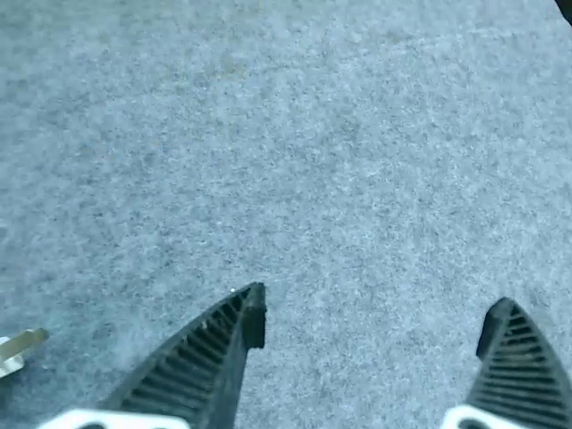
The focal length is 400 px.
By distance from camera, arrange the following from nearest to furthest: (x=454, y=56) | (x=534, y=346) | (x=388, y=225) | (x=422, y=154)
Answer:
(x=534, y=346)
(x=388, y=225)
(x=422, y=154)
(x=454, y=56)

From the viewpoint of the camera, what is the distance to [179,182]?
0.21 meters

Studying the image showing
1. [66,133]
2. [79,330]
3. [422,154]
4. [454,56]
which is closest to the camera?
[79,330]

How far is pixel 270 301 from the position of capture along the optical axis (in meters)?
0.20

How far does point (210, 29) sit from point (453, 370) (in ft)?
0.80

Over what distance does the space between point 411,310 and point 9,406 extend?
0.19m

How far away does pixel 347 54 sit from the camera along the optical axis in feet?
0.90

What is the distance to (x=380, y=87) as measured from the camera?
0.28 metres

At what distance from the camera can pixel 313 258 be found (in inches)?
8.63

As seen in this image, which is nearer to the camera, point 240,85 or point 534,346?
point 534,346

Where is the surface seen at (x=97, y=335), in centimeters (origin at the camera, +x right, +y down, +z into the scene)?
(-8.7, 5.3, 17.8)

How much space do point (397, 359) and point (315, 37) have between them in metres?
0.21

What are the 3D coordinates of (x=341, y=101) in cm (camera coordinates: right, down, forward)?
(3.0, -7.4, 26.1)

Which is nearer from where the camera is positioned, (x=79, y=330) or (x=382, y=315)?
(x=79, y=330)

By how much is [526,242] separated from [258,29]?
222 millimetres

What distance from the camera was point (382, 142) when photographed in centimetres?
26.0

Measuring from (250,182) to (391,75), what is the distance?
13.4 cm

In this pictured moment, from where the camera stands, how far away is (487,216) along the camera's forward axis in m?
0.26

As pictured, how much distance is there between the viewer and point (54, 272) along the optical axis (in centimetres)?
18.1

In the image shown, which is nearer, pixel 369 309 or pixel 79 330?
pixel 79 330

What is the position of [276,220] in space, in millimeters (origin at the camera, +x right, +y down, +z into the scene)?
(-10, 3, 221)

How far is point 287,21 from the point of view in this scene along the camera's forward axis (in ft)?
0.88

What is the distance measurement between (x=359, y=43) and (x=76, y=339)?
9.69 inches
